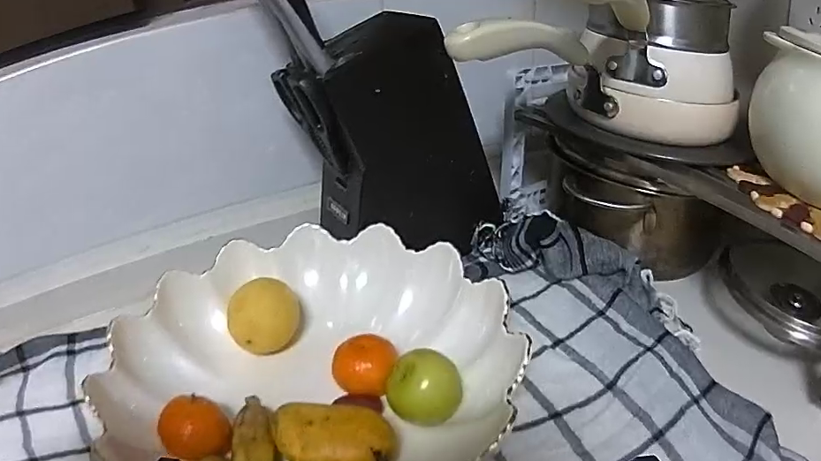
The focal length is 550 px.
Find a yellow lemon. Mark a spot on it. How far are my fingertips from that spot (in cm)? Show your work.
Where the fingertips would meet: at (410, 456), depth: about 12.9 cm
Yellow lemon: at (263, 314), depth: about 39.2 cm
Ahead = object depth - fingertip depth = 39.2 - 12.9 = 26.3 cm
Right of the fingertips: about -10.6 cm
Down from the fingertips: about -3.0 cm
Distance = sqrt(ahead^2 + right^2 + down^2) = sqrt(26.3^2 + (-10.6)^2 + (-3.0)^2) = 28.5 cm
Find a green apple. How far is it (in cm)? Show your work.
Position in the image: (422, 386)
Opposite edges: (392, 372), (460, 404)
Apparent size = sqrt((460 - 392)^2 + (404 - 372)^2) = 75 px
Physical size: about 4.7 cm
Distance = focal length * physical size / apparent size = 550 * 4.7 / 75 = 34.5 cm
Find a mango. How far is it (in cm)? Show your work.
Position in the image: (335, 440)
Opposite edges: (275, 440), (397, 445)
Apparent size = sqrt((397 - 275)^2 + (445 - 440)^2) = 122 px
Physical size: about 7.3 cm
Distance = focal length * physical size / apparent size = 550 * 7.3 / 122 = 32.9 cm
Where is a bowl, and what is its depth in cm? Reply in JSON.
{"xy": [345, 264], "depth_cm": 44.4}
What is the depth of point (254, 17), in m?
0.42
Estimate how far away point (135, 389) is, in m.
0.35
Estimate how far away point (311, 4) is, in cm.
44.4
